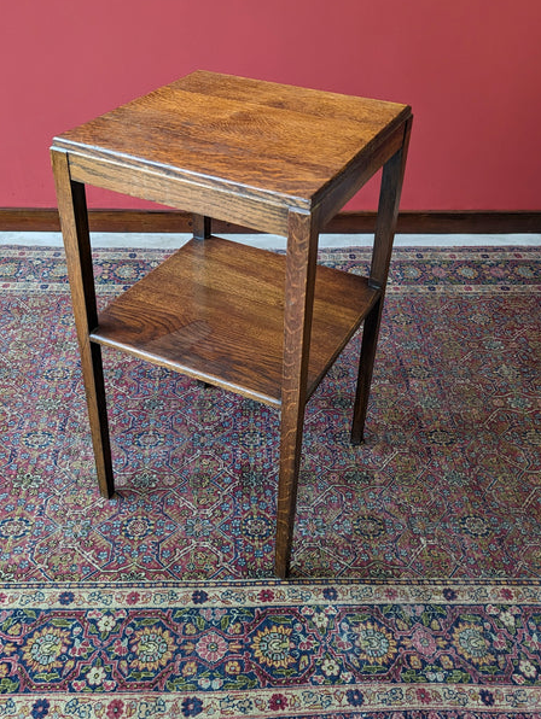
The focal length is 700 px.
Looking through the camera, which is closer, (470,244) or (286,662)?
(286,662)

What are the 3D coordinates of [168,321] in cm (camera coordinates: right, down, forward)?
(-22, -8, 150)

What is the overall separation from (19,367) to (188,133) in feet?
3.69

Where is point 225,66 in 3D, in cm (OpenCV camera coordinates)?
(-16, -106, 248)

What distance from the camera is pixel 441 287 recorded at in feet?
8.35

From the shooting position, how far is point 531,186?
2.79m

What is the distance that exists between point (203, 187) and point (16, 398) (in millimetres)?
1123

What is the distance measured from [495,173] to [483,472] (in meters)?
1.40

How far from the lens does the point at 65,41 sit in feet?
7.89

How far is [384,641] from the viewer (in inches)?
57.8

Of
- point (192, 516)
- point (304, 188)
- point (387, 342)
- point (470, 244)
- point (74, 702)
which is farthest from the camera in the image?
point (470, 244)

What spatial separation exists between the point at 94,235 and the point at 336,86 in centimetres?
110

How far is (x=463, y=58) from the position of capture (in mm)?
2487

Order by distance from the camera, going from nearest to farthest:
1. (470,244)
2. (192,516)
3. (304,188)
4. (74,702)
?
(304,188) → (74,702) → (192,516) → (470,244)

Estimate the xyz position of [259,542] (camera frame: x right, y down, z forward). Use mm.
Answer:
(-28, 427, 1646)

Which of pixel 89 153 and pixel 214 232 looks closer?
pixel 89 153

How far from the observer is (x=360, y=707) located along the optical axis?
1.36 m

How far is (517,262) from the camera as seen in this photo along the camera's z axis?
8.88ft

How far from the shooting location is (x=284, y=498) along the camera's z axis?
1452mm

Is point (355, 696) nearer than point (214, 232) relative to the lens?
Yes

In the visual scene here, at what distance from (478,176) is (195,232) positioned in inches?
57.2

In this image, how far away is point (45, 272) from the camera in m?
2.54

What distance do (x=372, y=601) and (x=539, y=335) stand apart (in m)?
1.21
